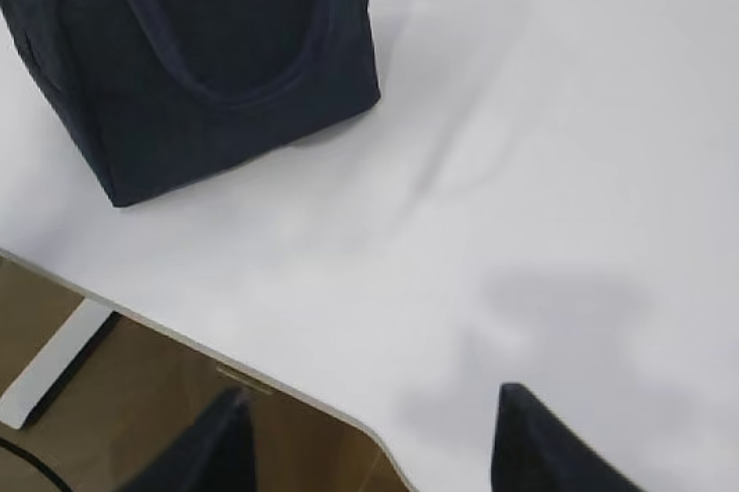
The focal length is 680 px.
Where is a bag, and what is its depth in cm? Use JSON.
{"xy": [172, 82], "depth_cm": 43.7}
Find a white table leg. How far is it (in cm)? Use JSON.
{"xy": [61, 349], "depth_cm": 119.4}
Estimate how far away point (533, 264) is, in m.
0.488
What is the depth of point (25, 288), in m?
1.290
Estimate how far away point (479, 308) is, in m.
0.469
